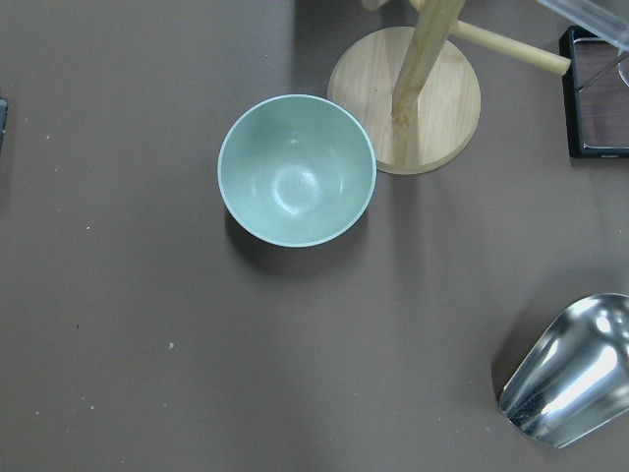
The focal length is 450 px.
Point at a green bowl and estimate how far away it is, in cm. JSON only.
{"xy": [296, 168], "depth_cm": 43.4}
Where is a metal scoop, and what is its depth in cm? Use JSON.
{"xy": [575, 370], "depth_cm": 39.8}
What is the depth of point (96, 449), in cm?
40.4
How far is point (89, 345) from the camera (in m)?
0.419
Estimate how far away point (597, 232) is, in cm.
43.5
